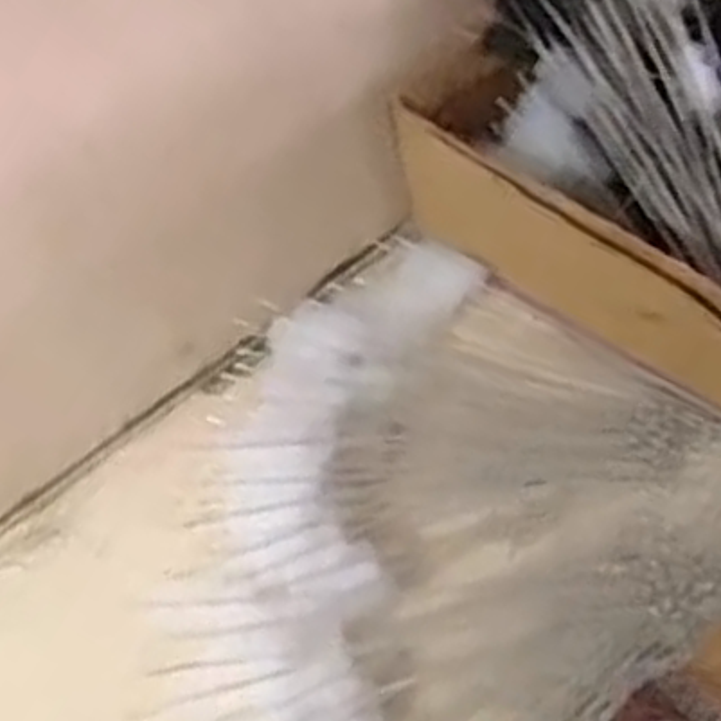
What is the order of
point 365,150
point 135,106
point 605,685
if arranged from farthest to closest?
point 365,150 > point 135,106 > point 605,685

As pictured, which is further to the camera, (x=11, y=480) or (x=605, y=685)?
(x=11, y=480)

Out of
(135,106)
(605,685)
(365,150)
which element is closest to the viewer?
(605,685)

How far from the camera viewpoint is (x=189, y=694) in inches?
21.00

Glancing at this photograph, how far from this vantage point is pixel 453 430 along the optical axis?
0.644 meters

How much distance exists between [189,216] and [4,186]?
9.7 centimetres

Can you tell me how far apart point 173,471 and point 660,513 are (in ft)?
0.768

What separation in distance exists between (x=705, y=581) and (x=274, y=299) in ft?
0.896

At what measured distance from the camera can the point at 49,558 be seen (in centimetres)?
63.0

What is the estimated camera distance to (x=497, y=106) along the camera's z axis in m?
0.714

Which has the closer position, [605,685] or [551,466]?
[605,685]

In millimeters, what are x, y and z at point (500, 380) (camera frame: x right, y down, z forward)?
(74, 10, 665)

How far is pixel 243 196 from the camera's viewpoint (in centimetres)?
66.0

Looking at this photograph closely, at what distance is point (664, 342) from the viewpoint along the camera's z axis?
0.608 metres

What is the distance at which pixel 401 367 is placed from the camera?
66.5 centimetres

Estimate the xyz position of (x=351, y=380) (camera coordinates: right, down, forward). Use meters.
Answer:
(-0.004, 0.010, 0.648)

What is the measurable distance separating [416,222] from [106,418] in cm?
19.8

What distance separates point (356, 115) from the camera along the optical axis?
26.61 inches

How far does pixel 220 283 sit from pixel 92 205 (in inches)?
3.31

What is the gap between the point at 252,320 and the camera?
2.258 feet

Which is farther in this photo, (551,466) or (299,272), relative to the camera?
(299,272)

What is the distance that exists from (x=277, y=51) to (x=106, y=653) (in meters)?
0.294

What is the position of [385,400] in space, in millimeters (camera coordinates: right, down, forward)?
(13, 20, 644)
